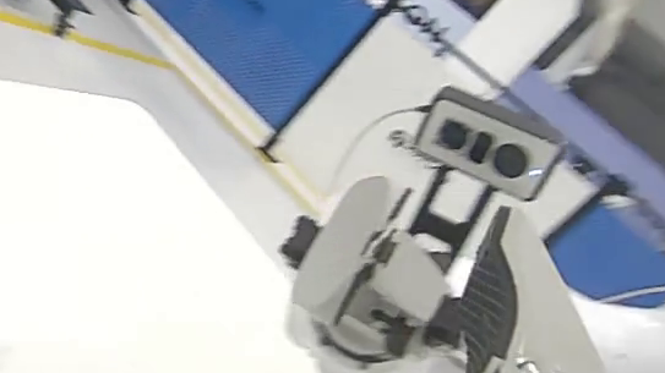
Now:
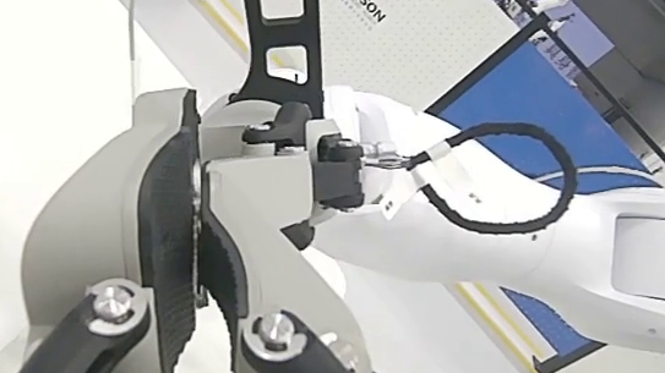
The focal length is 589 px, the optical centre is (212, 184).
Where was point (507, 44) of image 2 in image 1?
[584, 206]
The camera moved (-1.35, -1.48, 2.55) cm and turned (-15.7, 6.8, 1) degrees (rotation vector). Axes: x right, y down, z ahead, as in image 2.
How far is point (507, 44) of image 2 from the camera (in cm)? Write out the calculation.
In image 1: (584, 206)
Lens distortion: too large to triangulate
Depth ≈ 279.0 cm
